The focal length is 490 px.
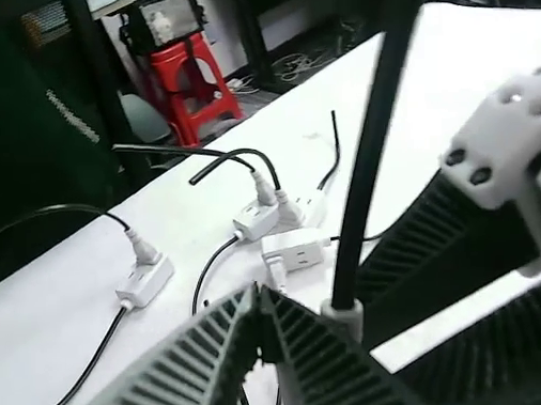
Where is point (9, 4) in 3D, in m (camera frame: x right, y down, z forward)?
(-0.270, -0.204, 0.506)

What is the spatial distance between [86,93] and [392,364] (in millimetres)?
501

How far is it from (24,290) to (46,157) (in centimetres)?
23.8

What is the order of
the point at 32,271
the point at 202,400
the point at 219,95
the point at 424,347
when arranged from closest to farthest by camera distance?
the point at 202,400 → the point at 424,347 → the point at 32,271 → the point at 219,95

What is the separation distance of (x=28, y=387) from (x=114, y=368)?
6.7 cm

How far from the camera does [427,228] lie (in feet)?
0.376

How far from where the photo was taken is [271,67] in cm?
180.8

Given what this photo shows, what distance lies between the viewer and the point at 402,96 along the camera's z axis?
48.3 centimetres

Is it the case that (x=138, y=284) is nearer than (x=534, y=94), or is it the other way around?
(x=534, y=94)

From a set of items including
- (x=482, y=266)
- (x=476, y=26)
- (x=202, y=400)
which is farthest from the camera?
(x=476, y=26)

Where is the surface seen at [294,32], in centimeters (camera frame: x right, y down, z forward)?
(9.4, -66.5, 189.8)

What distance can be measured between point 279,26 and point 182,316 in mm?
1660

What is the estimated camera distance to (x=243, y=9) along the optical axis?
1.694 metres

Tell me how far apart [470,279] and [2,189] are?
60.9cm

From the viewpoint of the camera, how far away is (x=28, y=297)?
1.371 feet

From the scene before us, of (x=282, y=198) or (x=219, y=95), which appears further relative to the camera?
(x=219, y=95)

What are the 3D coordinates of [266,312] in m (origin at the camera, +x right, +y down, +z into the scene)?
(-0.001, 0.025, 0.112)

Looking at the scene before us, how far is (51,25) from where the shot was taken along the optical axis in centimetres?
55.2

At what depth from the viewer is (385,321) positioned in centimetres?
11.8

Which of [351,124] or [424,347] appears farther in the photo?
[351,124]

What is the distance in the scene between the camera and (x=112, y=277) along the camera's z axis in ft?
1.336

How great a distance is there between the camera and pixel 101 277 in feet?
1.347

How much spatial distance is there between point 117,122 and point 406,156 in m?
0.399
